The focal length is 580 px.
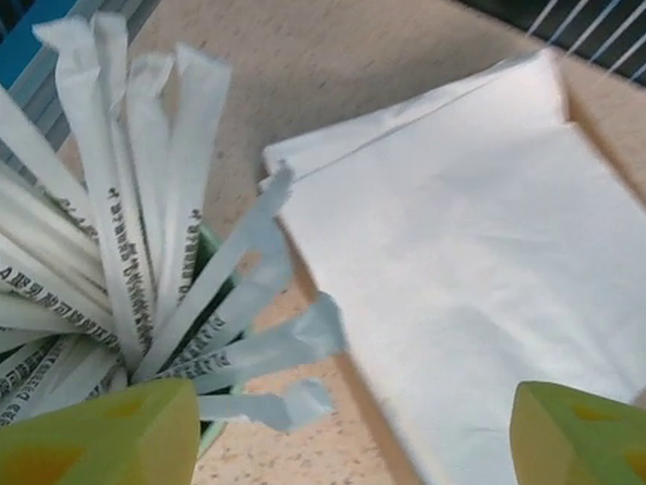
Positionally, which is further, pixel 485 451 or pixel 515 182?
pixel 515 182

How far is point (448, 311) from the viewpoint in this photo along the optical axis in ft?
1.06

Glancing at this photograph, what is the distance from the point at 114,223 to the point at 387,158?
19.0 centimetres

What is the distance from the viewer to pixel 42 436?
7.4 cm

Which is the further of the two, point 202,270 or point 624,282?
point 624,282

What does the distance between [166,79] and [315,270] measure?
165 millimetres

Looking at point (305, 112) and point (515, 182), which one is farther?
point (305, 112)

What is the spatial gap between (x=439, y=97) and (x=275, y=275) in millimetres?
224

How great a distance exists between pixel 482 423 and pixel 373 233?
113mm

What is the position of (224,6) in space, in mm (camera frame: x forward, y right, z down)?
(411, -71, -171)

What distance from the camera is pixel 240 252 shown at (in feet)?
0.57

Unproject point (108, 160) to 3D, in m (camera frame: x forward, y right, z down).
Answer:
(0.169, -0.062, -0.024)

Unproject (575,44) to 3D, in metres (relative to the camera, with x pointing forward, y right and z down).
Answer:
(0.443, 0.201, -0.158)

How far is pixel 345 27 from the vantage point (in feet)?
1.39

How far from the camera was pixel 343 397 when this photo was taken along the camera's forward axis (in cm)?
34.2

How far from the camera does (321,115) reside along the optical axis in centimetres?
39.6

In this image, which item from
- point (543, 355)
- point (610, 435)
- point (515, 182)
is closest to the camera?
point (610, 435)

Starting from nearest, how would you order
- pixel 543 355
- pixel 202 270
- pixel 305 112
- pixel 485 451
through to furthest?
pixel 202 270
pixel 485 451
pixel 543 355
pixel 305 112

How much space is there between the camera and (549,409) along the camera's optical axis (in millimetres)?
79

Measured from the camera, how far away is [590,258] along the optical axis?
34.4 cm

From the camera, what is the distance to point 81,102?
6.13 inches

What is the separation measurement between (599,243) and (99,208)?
29.1 centimetres

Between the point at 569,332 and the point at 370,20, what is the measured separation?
263 millimetres
